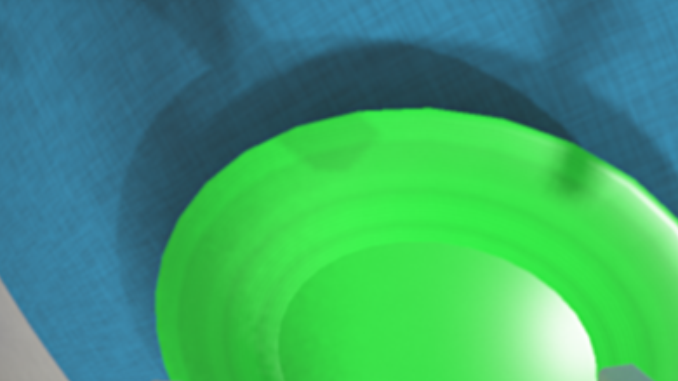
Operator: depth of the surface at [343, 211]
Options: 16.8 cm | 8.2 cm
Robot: 16.8 cm
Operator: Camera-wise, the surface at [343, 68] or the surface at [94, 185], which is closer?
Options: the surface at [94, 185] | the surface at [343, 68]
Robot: the surface at [343, 68]
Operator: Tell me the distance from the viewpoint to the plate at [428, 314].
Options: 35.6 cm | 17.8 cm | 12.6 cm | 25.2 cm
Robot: 17.8 cm
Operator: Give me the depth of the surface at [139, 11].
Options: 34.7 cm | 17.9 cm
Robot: 17.9 cm
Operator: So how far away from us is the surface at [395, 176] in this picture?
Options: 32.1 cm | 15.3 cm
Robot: 15.3 cm
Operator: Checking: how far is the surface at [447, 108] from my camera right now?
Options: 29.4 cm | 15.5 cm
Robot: 15.5 cm
